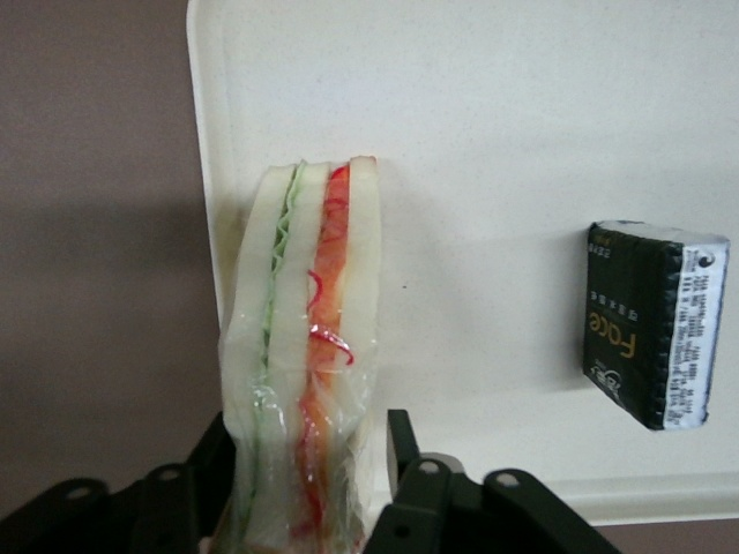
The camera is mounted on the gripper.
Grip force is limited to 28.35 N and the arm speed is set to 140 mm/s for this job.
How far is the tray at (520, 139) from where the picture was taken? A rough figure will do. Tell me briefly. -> Roughly 192 millimeters from the viewpoint.
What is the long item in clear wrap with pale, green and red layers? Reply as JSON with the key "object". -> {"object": "sandwich"}
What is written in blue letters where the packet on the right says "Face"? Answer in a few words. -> "Face" is in gold, not blue.
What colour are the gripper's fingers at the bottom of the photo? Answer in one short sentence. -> The gripper's fingers are black.
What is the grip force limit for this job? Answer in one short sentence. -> The grip force limit is 28.35 N.
